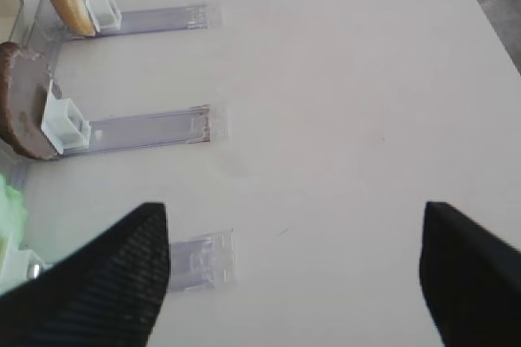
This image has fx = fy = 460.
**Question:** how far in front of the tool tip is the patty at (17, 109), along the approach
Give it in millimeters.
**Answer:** The patty at (17, 109) is 208 mm ahead.

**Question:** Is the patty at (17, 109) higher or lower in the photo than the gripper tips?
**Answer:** In the photo, the patty at (17, 109) appears higher than the gripper tips.

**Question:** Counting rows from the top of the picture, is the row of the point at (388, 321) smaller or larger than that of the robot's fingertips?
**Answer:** The row number is larger for the point at (388, 321).

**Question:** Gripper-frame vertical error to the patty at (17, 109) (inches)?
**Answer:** It's 1.4 in down.

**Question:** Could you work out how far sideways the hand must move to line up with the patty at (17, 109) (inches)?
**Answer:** Around 7.6 in left.

